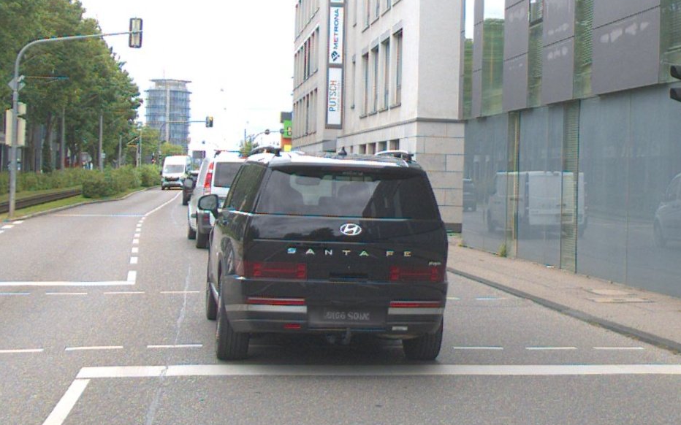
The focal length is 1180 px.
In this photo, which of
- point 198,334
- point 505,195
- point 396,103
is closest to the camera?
point 198,334

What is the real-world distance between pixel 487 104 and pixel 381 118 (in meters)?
16.2

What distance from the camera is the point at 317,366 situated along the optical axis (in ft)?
30.8

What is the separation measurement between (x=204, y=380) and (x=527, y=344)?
12.4ft

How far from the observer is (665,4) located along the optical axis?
53.8ft

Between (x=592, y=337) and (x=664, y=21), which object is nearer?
(x=592, y=337)

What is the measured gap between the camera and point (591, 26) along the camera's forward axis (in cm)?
2011

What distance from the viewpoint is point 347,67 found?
180 feet

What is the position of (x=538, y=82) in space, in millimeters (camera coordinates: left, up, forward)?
(-3982, 2487, 23408)

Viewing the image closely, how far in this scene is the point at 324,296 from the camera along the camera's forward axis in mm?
8770

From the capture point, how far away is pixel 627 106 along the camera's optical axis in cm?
1827

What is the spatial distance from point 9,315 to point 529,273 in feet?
33.4

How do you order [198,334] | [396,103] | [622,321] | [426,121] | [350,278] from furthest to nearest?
[396,103] → [426,121] → [622,321] → [198,334] → [350,278]

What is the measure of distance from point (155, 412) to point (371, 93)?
3905 cm

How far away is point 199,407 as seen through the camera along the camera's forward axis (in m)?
8.12

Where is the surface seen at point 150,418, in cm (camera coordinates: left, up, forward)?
(122, -126, 779)

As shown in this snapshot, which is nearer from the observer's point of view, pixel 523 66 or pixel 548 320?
pixel 548 320

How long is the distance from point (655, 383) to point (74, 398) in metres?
4.44

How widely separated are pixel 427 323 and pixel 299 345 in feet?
3.99

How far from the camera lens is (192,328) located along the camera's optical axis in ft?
40.1

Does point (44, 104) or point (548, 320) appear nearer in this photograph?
point (548, 320)

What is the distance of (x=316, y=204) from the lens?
8.88 meters

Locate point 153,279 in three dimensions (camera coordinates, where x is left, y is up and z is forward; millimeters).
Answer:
(2800, -952, 18014)
